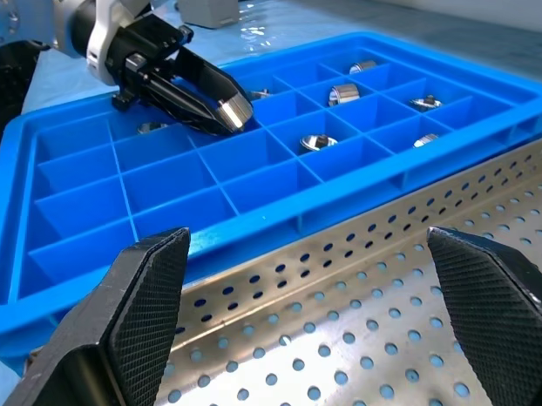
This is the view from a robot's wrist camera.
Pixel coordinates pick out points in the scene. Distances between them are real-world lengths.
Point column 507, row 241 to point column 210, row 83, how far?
~23.4 cm.
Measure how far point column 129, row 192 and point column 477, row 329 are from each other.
~20.7 cm.
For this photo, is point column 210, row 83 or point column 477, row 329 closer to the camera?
Point column 477, row 329.
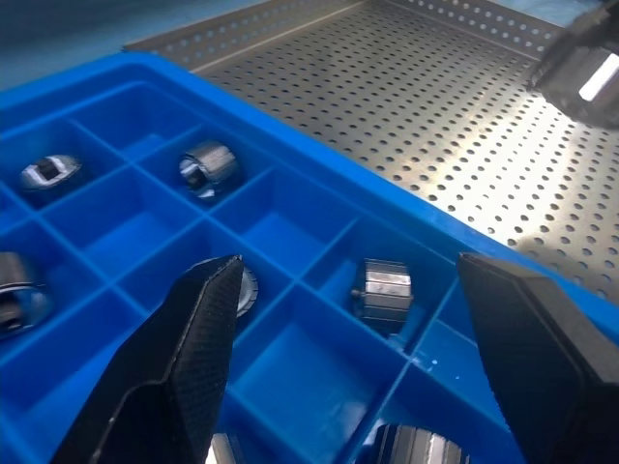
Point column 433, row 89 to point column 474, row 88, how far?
~4.8 cm.
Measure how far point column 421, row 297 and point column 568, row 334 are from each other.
~13.4 cm.
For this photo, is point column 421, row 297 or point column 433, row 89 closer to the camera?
Point column 421, row 297.
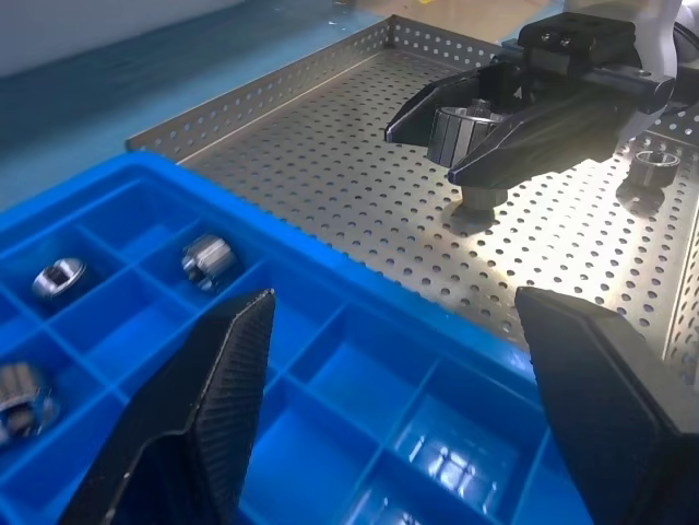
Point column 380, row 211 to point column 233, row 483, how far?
~29.2 cm.
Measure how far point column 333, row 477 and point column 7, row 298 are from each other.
~19.8 cm.
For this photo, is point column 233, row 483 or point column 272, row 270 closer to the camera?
Point column 233, row 483.
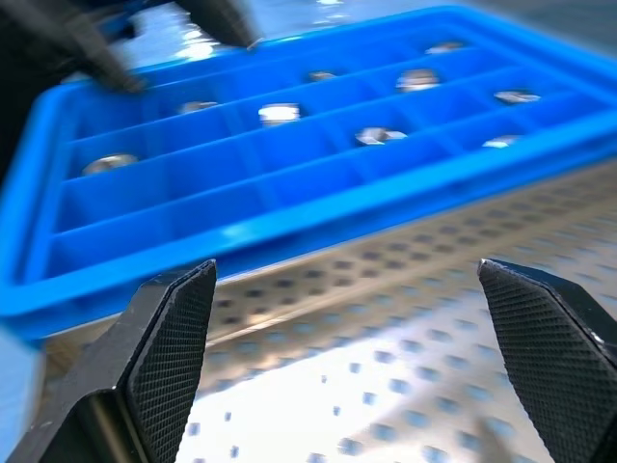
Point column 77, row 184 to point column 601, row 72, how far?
~32.0 cm.
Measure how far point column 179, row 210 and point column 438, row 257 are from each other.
~13.4 cm.
